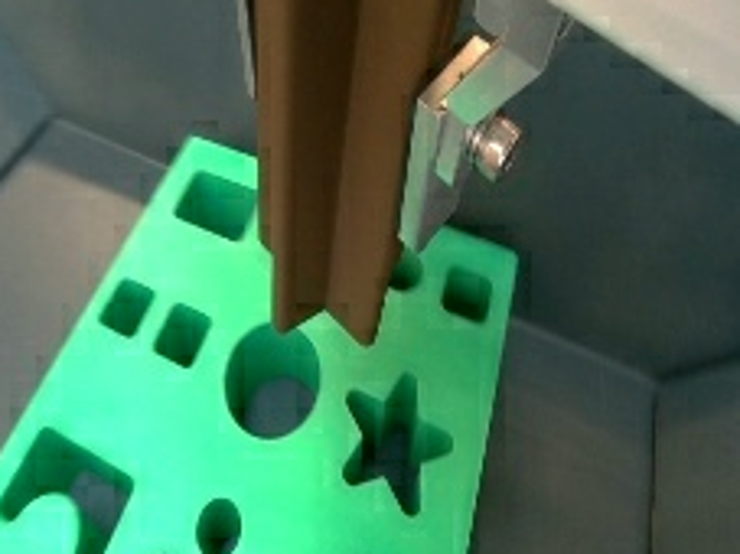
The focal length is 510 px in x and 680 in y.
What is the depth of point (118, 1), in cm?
36.2
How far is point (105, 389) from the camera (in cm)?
28.0
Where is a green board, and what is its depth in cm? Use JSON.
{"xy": [187, 477], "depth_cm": 25.5}
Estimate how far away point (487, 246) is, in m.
0.314
